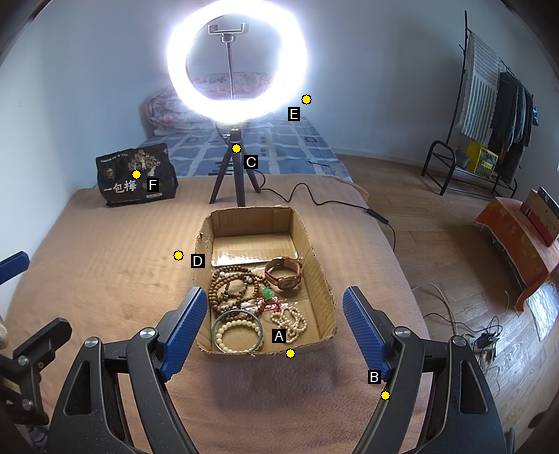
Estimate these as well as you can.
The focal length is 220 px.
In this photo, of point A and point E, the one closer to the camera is point A.
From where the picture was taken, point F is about 0.47 metres away.
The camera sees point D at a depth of 0.39 metres.
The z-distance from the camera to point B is 0.04 metres.
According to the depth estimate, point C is 0.42 metres from the camera.
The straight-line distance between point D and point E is 1.51 metres.
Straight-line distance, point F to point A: 0.55 metres.
